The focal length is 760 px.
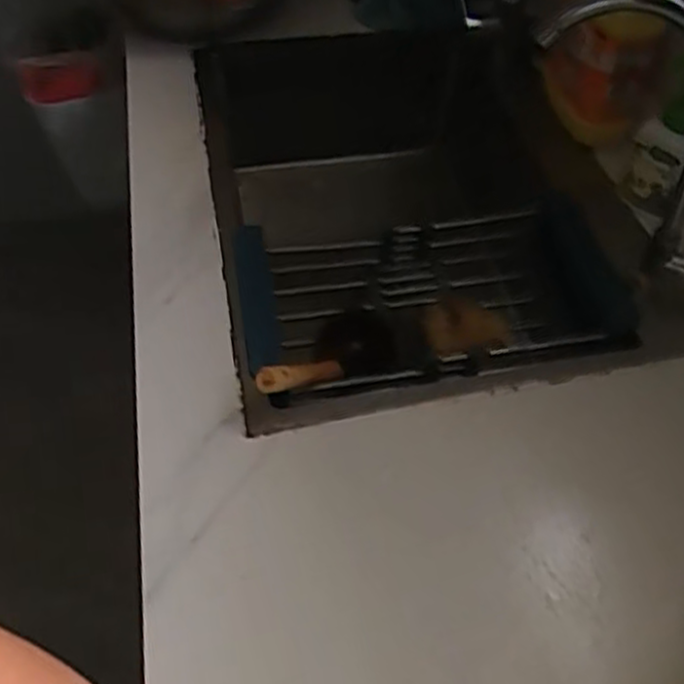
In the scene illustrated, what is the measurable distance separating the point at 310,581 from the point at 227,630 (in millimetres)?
66

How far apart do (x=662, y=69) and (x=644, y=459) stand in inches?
16.26

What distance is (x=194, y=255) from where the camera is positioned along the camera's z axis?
2.472ft

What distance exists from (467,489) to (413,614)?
104mm

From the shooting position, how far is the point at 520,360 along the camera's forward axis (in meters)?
0.705

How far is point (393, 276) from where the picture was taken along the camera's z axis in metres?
0.842

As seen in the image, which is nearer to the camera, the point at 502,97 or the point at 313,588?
the point at 313,588

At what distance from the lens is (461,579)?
570 mm

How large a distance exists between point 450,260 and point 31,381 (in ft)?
4.370

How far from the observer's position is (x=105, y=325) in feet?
6.150

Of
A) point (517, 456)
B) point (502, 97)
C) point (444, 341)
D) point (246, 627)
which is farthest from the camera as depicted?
point (502, 97)

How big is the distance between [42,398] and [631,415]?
154.6 cm

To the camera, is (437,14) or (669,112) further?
(437,14)

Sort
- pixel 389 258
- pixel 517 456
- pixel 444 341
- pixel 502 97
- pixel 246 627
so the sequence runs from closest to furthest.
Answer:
pixel 246 627
pixel 517 456
pixel 444 341
pixel 389 258
pixel 502 97

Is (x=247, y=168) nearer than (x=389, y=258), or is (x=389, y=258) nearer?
(x=389, y=258)

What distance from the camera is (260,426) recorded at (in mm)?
634

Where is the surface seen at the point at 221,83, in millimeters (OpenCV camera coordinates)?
(-163, -350, 1008)

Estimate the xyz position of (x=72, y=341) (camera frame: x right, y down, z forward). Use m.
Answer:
(-0.652, -0.003, 1.864)

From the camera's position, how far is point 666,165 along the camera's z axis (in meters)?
0.770

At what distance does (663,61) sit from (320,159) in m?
0.518

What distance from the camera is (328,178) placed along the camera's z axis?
112.3 cm

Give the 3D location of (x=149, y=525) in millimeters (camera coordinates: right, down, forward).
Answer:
(-143, 136, 583)

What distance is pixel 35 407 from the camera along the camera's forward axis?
72.68 inches
